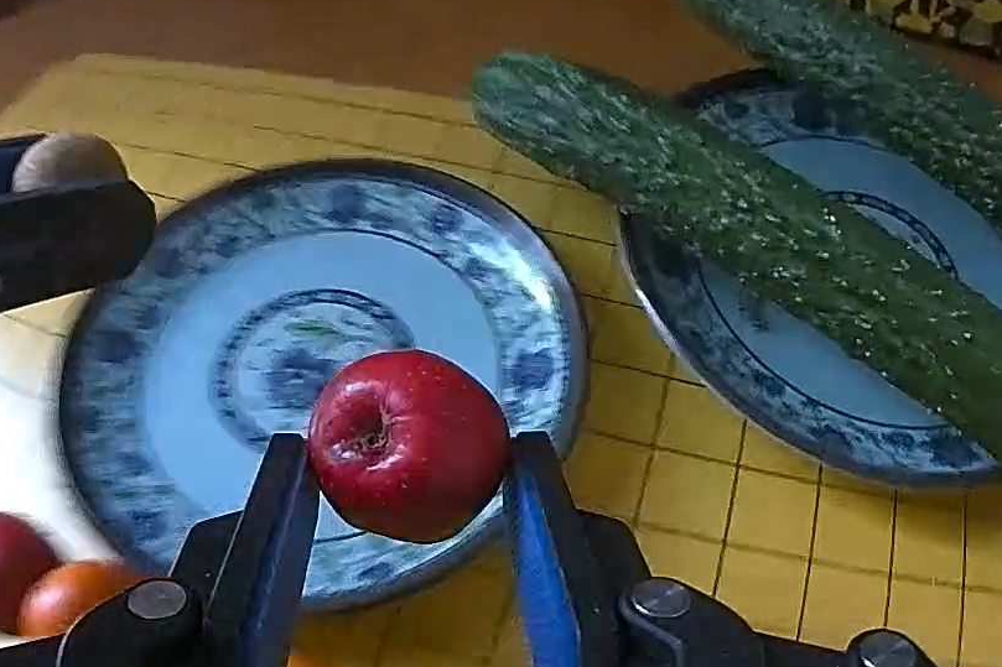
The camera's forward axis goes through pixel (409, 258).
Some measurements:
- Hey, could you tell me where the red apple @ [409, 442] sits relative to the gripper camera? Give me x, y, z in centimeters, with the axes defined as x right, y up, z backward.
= [-0.1, -2.6, -10.6]
